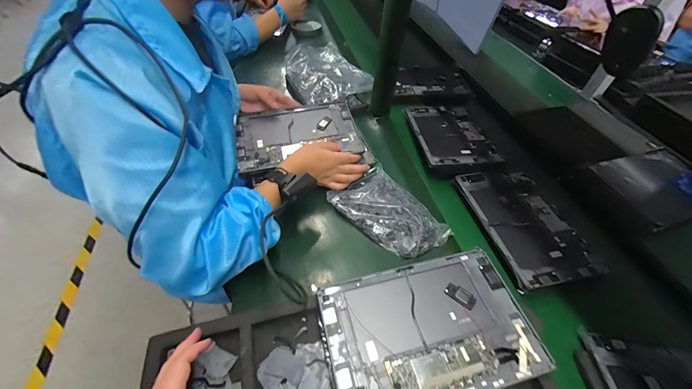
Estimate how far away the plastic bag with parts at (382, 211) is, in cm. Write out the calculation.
Edge pixels: (327, 192), (451, 233)
Real size ~ 24.6 cm
Apparent size = sqrt((451 - 327)**2 + (233 - 192)**2) = 131 px
Focal length ~ 310 px
Distance = focal length * real size / apparent size = 310 * 24.6 / 131 = 58.2 cm
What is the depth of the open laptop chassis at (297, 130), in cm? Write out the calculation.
Edge pixels: (235, 144), (360, 134)
Real size ~ 26.7 cm
Apparent size = sqrt((360 - 235)**2 + (144 - 134)**2) = 125 px
Distance = focal length * real size / apparent size = 310 * 26.7 / 125 = 66.2 cm
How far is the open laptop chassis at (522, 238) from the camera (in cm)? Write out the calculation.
Edge pixels: (456, 176), (606, 271)
Real size ~ 33.1 cm
Apparent size = sqrt((606 - 456)**2 + (271 - 176)**2) = 178 px
Distance = focal length * real size / apparent size = 310 * 33.1 / 178 = 57.6 cm
